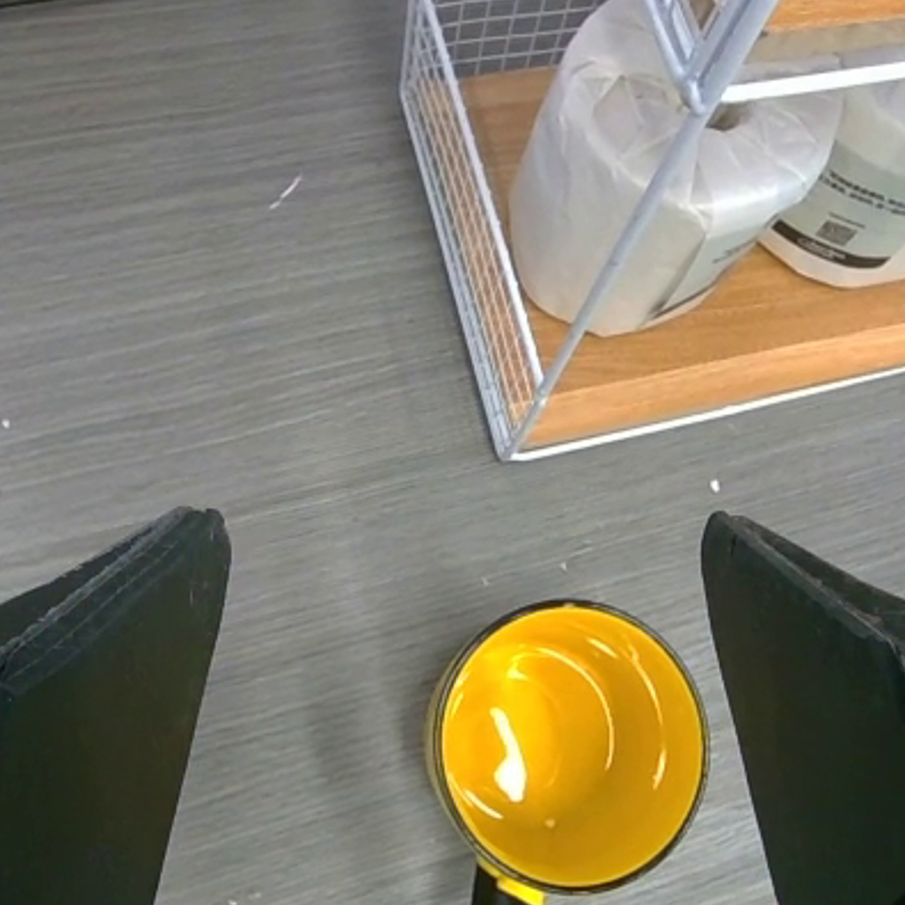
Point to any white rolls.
x=592, y=161
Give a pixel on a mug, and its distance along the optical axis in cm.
x=571, y=745, 34 centimetres
